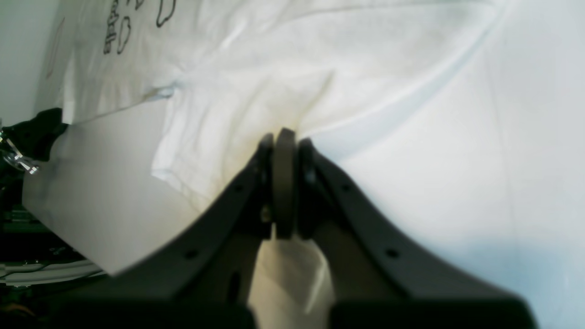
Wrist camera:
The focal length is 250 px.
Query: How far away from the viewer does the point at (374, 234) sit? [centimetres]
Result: 6.4 cm.
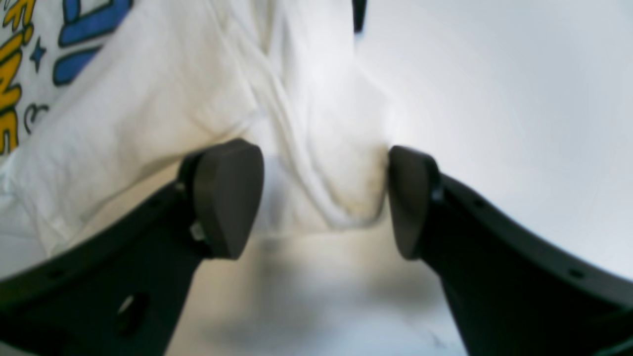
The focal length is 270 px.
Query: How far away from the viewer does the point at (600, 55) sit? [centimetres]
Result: 9.7 cm.
